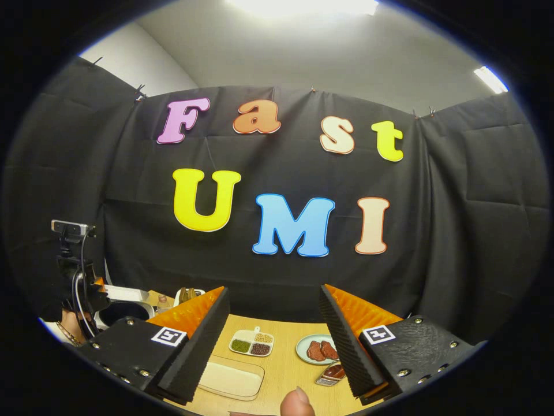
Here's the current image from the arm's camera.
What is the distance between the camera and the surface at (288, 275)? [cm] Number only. 82
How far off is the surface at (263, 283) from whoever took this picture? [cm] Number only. 81
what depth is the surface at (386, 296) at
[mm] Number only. 786
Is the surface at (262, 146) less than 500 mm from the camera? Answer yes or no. no
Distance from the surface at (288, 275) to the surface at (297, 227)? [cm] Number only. 26
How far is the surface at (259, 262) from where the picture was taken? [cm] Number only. 81
